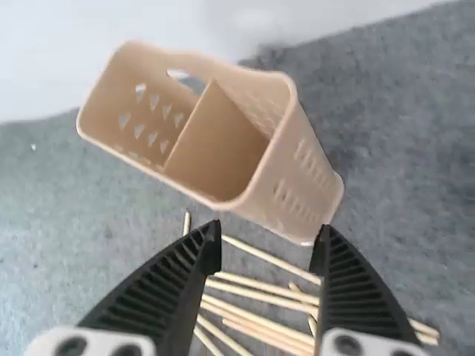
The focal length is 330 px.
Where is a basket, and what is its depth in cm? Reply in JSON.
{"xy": [238, 147], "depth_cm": 30.4}
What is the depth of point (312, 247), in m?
0.295
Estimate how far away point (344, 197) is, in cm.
29.7
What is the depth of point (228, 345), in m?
0.297
